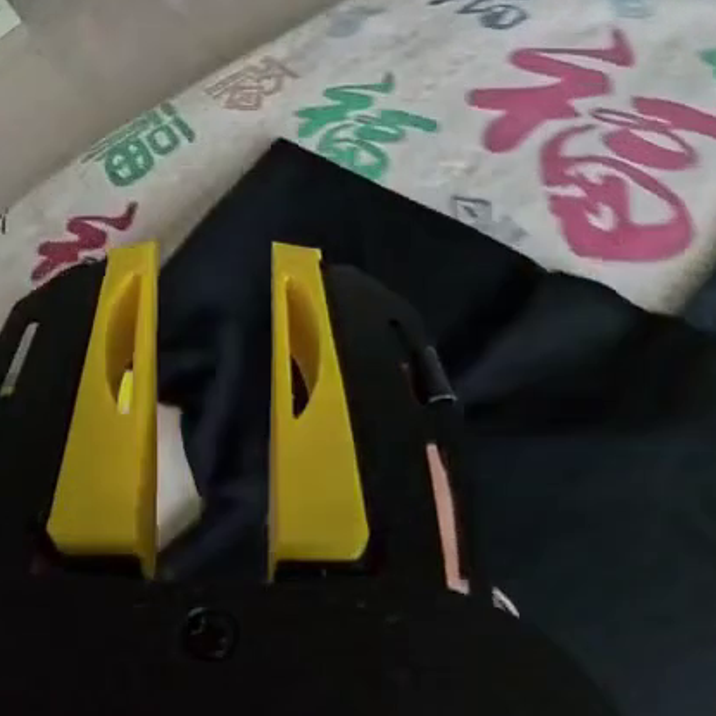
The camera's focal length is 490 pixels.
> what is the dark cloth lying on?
it's lying on a pale cover printed with colourful characters.
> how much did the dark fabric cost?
can't tell from a photo
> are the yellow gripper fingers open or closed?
open, with a gap between them
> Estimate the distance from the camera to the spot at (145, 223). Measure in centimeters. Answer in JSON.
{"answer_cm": 42.0}
